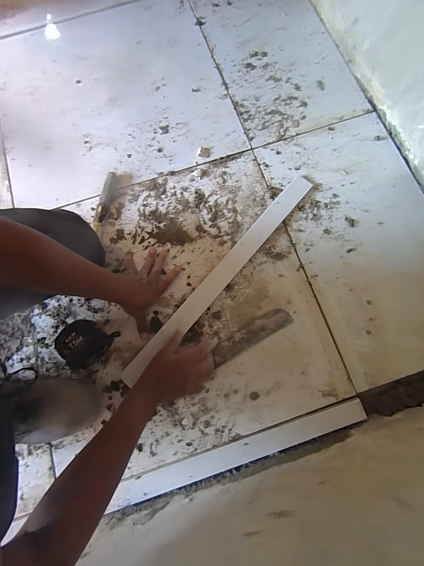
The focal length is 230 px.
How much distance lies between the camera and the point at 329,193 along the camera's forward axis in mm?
546

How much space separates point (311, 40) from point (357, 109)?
0.268m

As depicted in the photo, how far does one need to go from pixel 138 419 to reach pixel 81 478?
0.292 feet

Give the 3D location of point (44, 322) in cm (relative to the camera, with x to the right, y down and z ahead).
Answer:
(-36.8, 8.7, 51.7)

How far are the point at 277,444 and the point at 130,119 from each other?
84.4 centimetres

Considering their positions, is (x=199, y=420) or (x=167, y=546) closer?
(x=167, y=546)

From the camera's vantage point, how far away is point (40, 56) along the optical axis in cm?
70.1

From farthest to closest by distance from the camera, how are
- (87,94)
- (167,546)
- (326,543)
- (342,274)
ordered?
(87,94) > (342,274) > (167,546) > (326,543)

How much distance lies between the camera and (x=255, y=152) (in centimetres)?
58.4

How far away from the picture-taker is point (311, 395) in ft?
1.499

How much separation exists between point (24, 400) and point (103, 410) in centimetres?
13.6

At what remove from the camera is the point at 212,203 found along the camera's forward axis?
1.825ft

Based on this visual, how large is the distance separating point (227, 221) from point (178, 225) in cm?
11.7

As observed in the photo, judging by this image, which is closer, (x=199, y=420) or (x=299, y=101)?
(x=199, y=420)

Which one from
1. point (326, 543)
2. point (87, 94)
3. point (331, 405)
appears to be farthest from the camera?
point (87, 94)

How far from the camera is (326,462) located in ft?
1.200

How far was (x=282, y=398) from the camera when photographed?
45.8 centimetres

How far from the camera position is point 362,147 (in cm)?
57.1

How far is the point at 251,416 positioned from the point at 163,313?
0.276 metres

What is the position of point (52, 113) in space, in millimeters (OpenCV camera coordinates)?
(-446, -477, 654)

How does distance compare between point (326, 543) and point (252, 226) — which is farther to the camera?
point (252, 226)

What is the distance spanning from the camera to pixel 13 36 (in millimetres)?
745

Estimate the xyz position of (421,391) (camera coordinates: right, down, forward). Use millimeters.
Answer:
(421, 217, 447)
